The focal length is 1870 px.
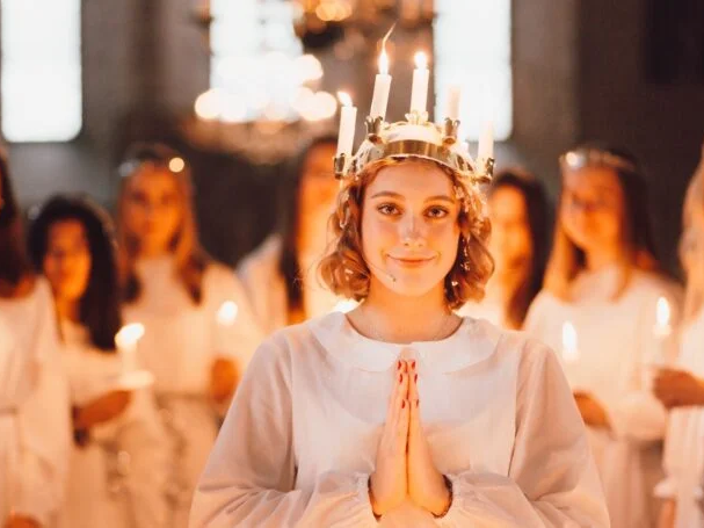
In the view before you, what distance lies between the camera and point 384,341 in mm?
4040

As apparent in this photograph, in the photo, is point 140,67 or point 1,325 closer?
point 1,325

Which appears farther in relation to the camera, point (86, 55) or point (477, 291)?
point (86, 55)

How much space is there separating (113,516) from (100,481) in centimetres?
17

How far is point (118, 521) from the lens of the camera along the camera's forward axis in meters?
7.67

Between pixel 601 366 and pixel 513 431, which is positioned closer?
pixel 513 431

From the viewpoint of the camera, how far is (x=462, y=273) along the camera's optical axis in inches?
163

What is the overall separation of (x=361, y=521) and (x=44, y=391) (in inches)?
118

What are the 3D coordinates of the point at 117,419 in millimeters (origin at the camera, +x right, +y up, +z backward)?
(-958, -635, -7642)

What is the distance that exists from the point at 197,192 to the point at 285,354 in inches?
534

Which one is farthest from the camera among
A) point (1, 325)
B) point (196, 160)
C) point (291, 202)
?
point (196, 160)

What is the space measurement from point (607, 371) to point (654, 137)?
9760 mm

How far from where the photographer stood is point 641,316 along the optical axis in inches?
277

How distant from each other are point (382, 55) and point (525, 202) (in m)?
3.87

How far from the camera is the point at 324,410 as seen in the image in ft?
13.0

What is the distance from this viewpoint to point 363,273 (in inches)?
161

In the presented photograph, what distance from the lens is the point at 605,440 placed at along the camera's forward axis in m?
6.98

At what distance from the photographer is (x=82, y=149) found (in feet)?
58.6

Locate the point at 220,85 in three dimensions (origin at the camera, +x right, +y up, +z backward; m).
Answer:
(-1.25, 1.70, -17.84)

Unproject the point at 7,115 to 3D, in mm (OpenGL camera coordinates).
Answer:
(-3311, 1427, -17963)

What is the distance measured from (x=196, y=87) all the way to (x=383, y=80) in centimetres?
1423

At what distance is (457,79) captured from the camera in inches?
725

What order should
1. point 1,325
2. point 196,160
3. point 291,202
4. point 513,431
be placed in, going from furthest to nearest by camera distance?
point 196,160 → point 291,202 → point 1,325 → point 513,431
